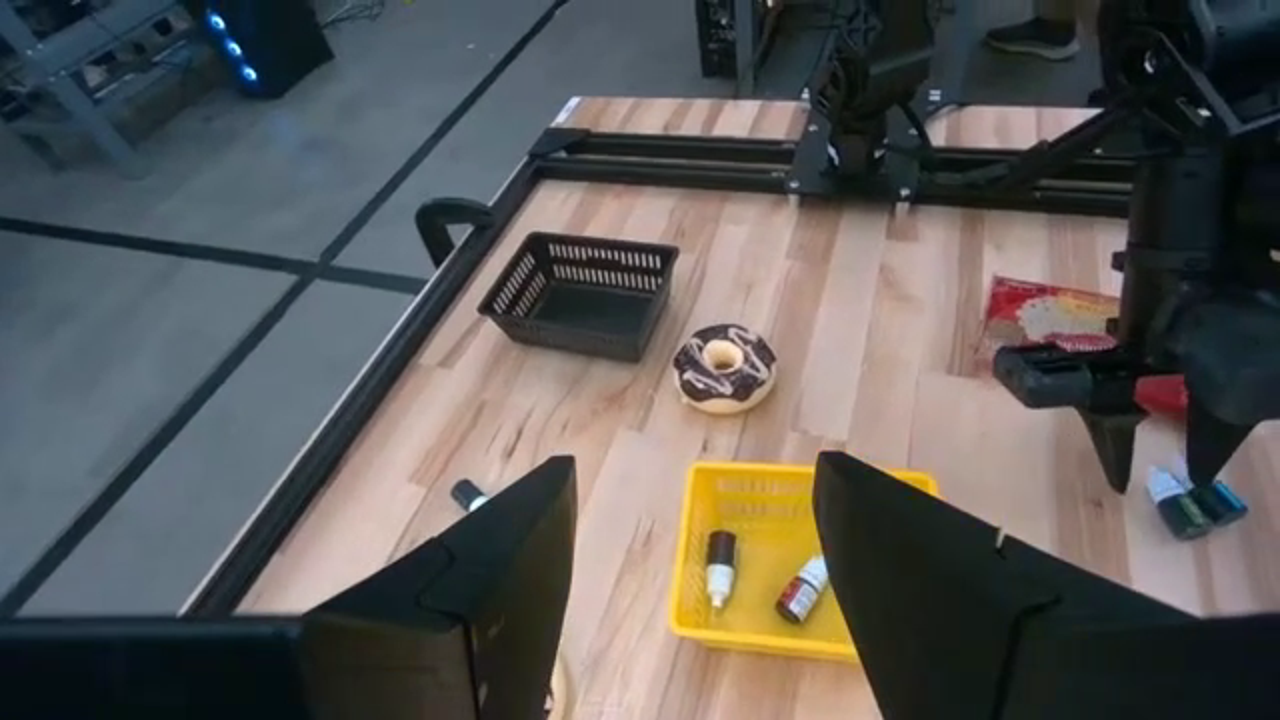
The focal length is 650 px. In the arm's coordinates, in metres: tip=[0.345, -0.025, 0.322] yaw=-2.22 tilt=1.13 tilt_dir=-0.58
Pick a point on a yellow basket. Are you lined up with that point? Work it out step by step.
Yellow basket: pixel (803, 581)
Spot straight below the gripper: below the image
Error right in the image ≈ 0.043 m
Error up in the image ≈ 0.127 m
Image right, in the arm's axes = (cos(yaw), sin(yaw)) = (cos(-2.22), sin(-2.22)) = (-0.605, -0.797)
Image up, in the arm's axes = (-sin(yaw), cos(yaw)) = (0.797, -0.605)
Move = error right × image right + error up × image up = 0.043 × (-0.605, -0.797) + 0.127 × (0.797, -0.605) = (0.075, -0.111) m
Goal = tip + move = (0.345, -0.025) + (0.075, -0.111) = (0.420, -0.136) m
Length of the move = √(0.075² + (-0.111)²) = 0.134 m
Lined up (within 0.02 m)? 0.134 ≥ 0.02, so no
